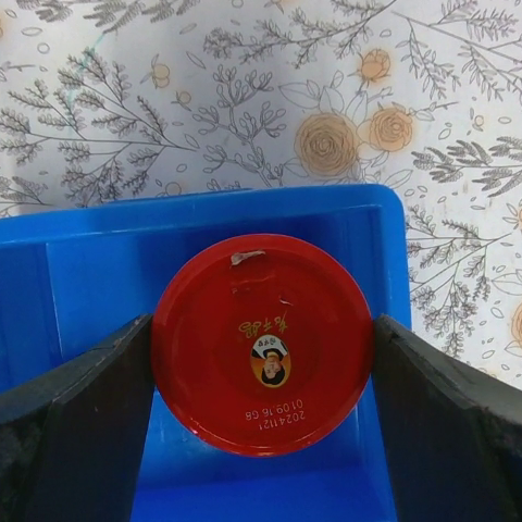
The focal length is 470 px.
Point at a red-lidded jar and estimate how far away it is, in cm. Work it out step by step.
Pixel: (263, 347)
Opposite edges: (262, 235), (262, 456)
Apparent size = 456 − 235 = 221 px
Real size ≈ 6.4 cm
Depth = focal length × real size ÷ apparent size = 470 × 6.4 ÷ 221 = 13.6 cm
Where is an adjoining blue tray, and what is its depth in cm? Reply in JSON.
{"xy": [61, 272], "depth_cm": 28.3}
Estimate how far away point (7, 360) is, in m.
0.221
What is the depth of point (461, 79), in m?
0.287
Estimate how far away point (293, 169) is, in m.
0.287
